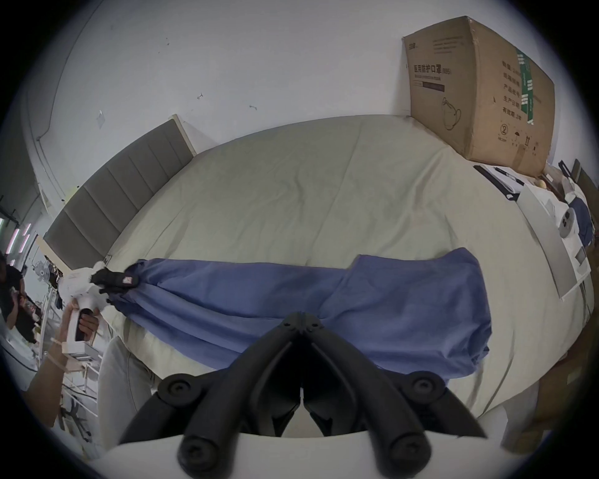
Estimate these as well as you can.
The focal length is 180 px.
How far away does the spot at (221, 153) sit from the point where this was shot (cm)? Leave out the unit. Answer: 83.3
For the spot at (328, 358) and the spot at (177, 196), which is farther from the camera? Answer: spot at (177, 196)
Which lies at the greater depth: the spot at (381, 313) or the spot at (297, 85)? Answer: spot at (297, 85)
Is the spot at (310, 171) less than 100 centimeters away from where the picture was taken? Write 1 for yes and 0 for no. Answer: 1
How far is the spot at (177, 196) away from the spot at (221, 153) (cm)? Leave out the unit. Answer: 38.7
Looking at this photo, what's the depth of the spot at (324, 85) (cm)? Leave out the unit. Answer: 72.0
